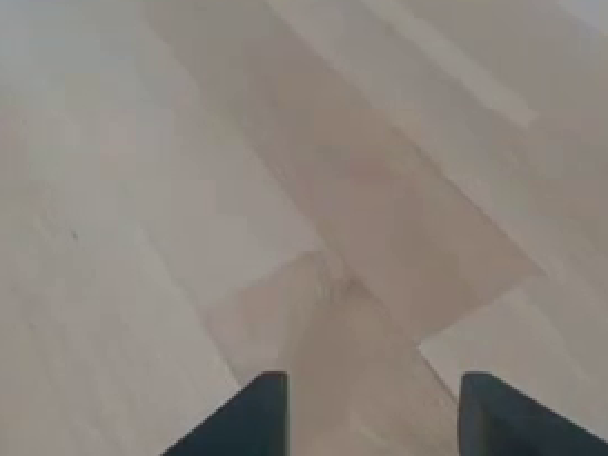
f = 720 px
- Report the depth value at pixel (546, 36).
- approx. 29.3cm
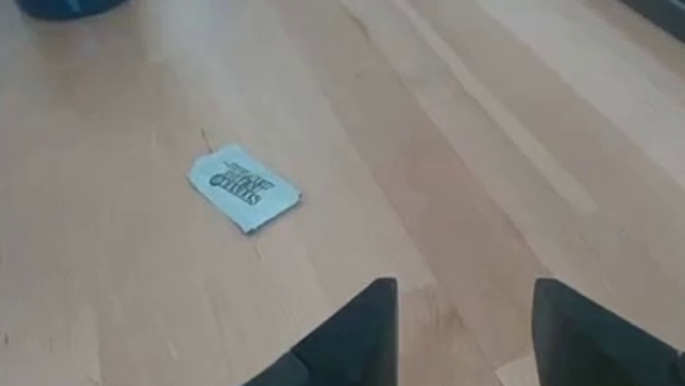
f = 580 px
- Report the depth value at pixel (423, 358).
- approx. 22.9cm
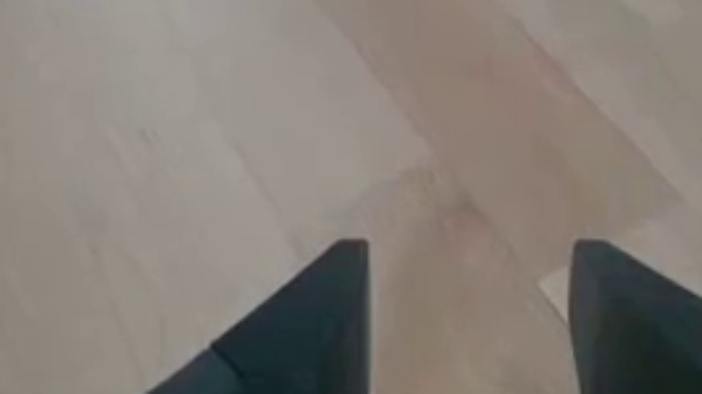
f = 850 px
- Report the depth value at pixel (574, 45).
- approx. 25.8cm
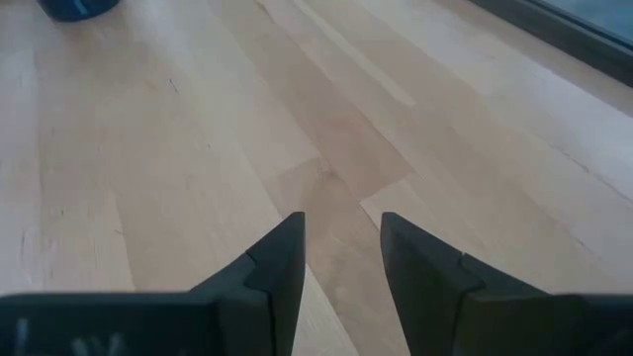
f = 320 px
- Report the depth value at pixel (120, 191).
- approx. 22.5cm
